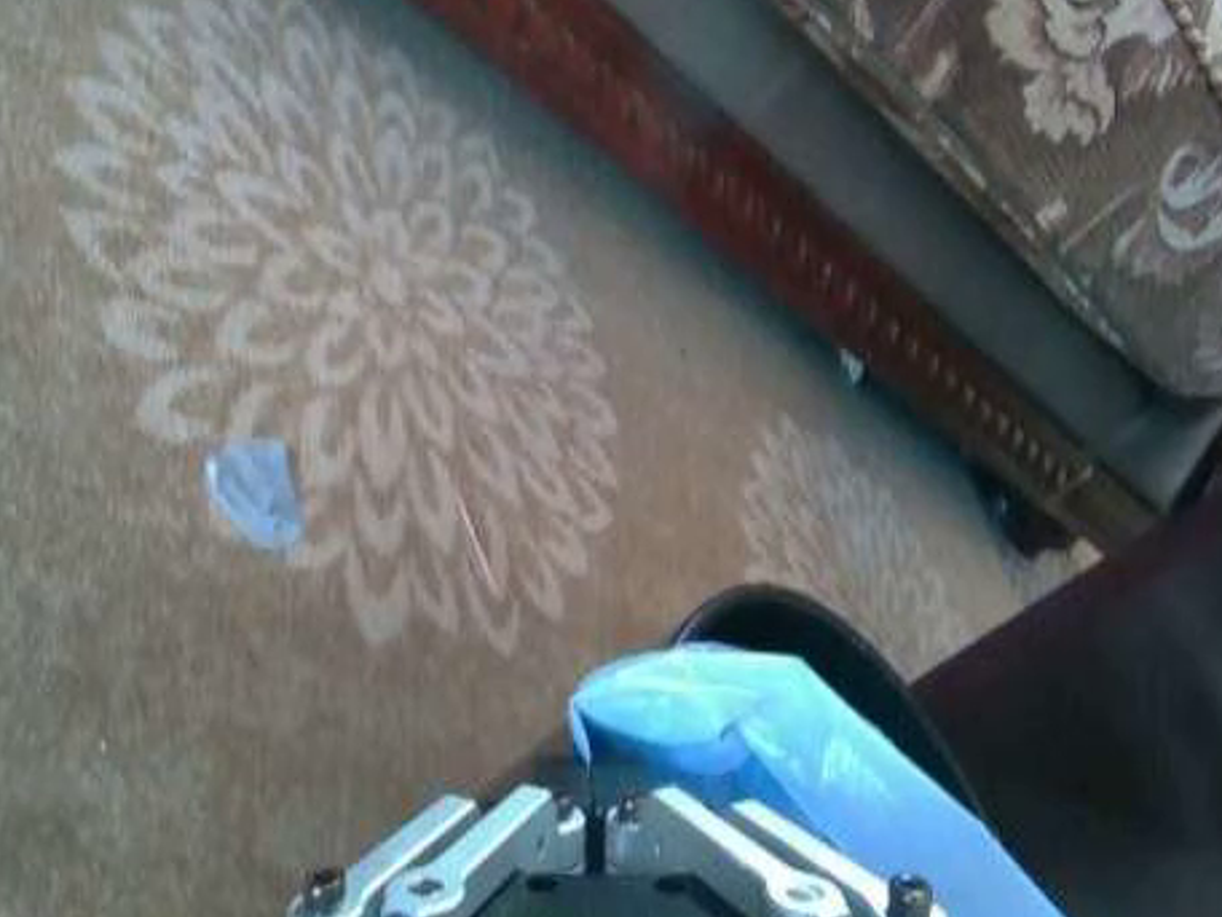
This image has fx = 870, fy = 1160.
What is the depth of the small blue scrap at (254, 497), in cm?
49.1
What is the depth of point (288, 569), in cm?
49.4
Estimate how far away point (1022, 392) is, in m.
1.068
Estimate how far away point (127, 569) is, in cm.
43.6
